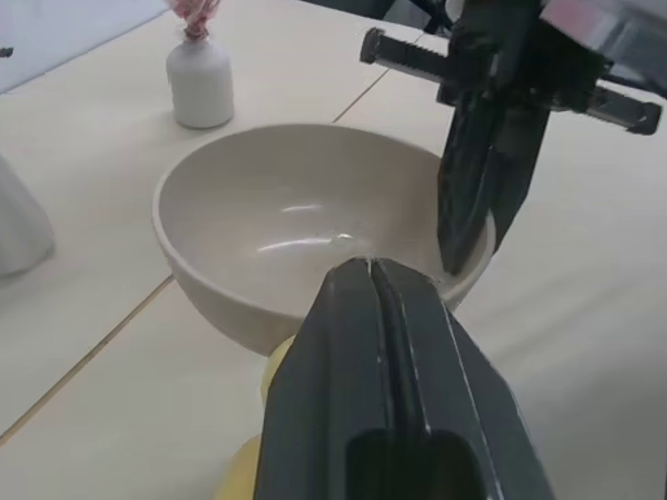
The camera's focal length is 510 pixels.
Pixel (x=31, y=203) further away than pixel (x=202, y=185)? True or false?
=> True
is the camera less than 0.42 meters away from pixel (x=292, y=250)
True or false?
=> True
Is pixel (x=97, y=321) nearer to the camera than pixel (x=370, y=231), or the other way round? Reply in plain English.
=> Pixel (x=370, y=231) is closest.
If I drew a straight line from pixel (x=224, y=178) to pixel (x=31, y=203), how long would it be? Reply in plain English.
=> Around 0.256 meters, point to point.
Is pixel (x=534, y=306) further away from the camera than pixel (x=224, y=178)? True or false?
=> True
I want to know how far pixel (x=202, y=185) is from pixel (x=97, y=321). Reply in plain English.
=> The distance is about 0.206 meters.
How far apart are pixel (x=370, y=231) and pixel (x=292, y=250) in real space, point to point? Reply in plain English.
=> They're about 0.036 meters apart.
